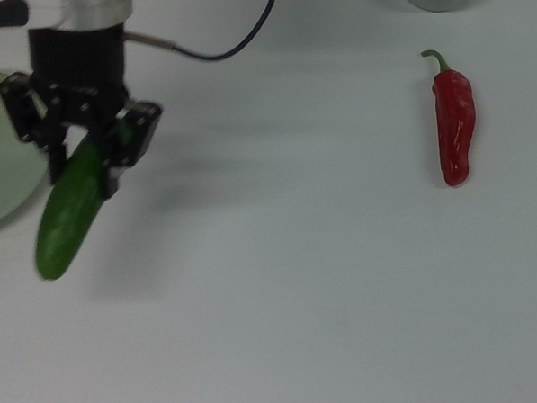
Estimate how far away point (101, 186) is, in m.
0.72
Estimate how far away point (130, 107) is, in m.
0.68
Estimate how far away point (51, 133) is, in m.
0.70
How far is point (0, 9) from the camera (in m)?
0.58
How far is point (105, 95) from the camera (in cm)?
67.4
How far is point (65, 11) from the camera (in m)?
0.60
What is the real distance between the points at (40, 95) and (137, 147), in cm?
9.2
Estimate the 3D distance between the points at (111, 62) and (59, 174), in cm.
14.9
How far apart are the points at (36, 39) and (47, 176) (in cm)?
15.8
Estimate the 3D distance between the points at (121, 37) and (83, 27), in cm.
4.9
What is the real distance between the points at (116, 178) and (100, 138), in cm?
5.2
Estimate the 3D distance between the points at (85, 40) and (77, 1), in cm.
3.8
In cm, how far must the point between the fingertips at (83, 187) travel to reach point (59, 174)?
2.4
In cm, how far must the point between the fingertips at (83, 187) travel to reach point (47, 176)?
3.3
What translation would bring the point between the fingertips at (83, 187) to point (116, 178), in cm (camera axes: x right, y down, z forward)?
3.6, -0.9, -1.7
